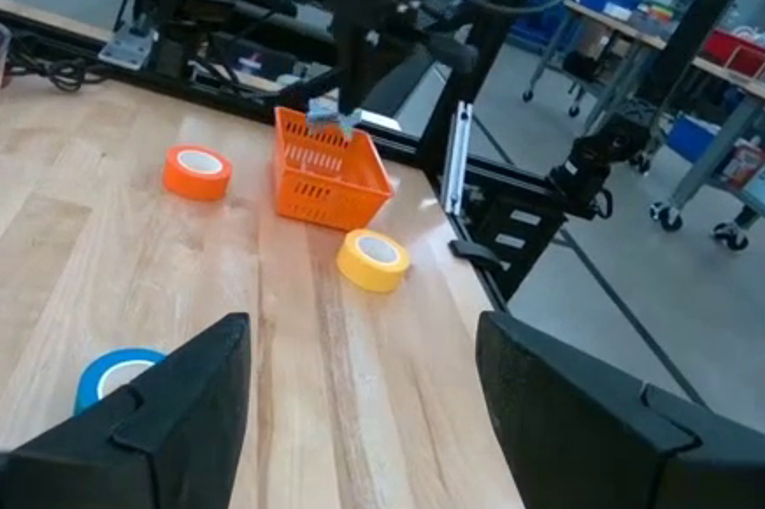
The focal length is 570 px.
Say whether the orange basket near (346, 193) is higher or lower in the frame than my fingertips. Higher.
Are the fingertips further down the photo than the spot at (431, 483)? No.
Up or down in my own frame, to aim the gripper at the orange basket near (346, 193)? Down.
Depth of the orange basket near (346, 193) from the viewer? 52.9 centimeters.
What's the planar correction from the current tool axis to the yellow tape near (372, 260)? 4.2 centimeters to the right; 13.2 centimeters down.
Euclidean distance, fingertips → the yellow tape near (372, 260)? 37.5 centimeters.
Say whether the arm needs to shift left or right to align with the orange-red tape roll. Left.
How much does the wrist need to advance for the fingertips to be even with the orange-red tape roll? 40.1 centimeters.
